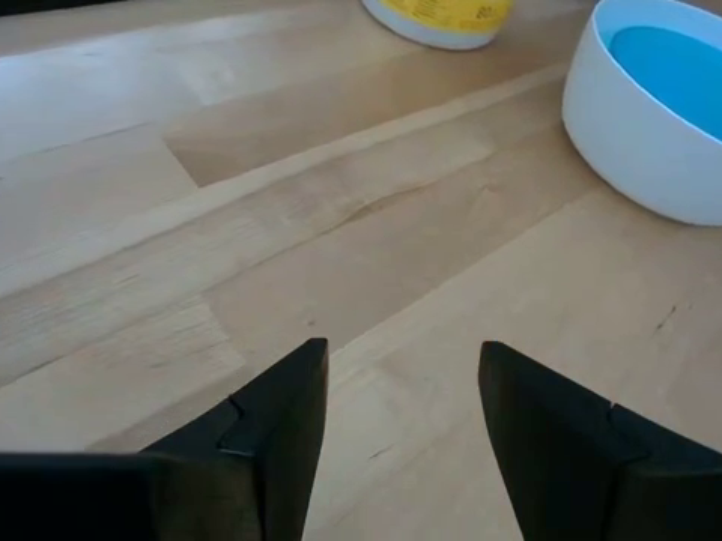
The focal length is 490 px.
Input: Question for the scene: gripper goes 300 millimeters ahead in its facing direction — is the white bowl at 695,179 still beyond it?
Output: no
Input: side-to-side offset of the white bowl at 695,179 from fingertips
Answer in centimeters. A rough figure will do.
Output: 15 centimeters to the right, roughly.
